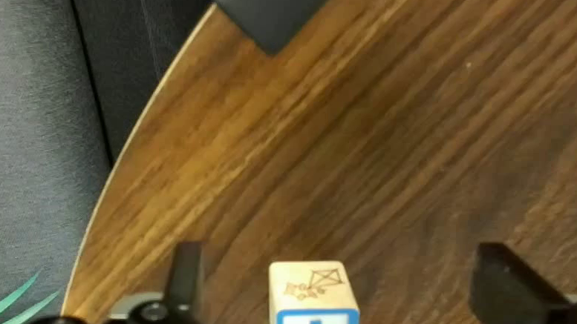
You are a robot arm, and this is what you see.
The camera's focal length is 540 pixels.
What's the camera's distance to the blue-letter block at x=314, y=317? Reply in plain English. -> Measured from the camera, the blue-letter block at x=314, y=317 is 18.5cm away.
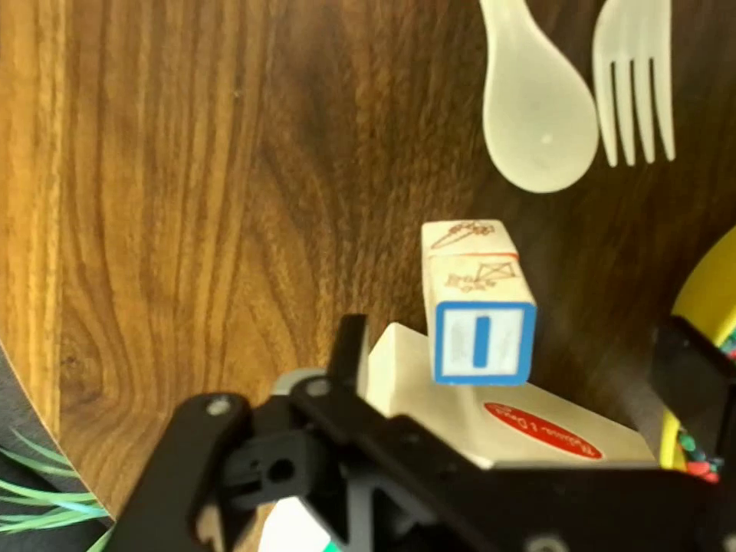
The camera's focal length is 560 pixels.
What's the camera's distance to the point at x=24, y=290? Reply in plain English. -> Measured from the camera, the point at x=24, y=290 is 22.6cm away.
